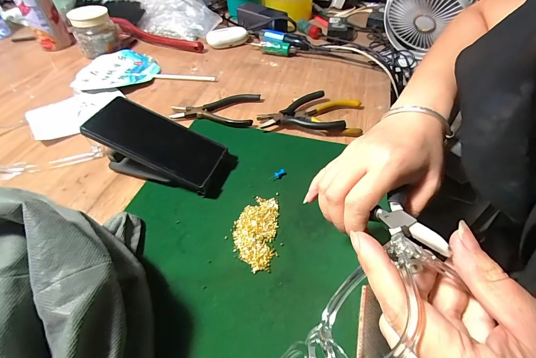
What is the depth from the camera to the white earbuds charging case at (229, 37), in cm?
64.6
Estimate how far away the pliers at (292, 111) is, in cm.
44.8
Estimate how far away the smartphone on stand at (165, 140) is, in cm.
38.0
